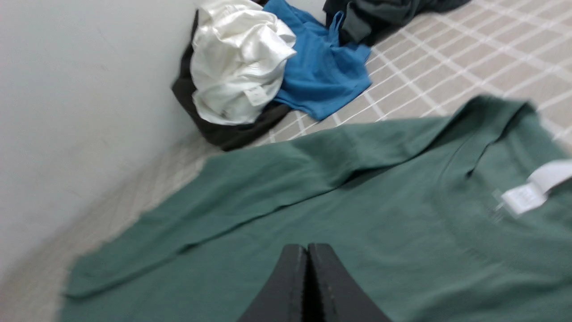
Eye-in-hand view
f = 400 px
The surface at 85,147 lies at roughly 32.2 inches from the camera.
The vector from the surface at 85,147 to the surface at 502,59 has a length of 29.6 inches.
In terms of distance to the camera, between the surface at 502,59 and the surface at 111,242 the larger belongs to the surface at 111,242.
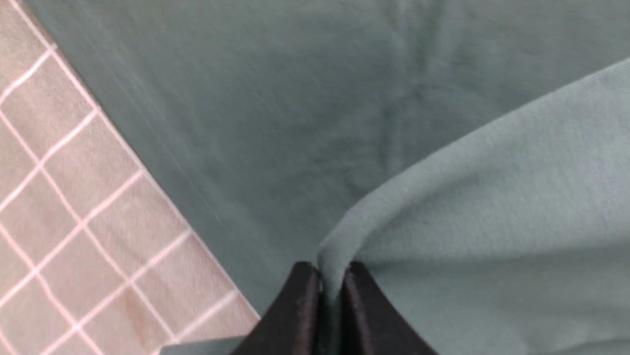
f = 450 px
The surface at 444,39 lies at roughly 7.9 inches from the camera.
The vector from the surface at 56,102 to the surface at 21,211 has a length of 2.6 inches.
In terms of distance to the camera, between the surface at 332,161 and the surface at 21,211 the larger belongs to the surface at 21,211.
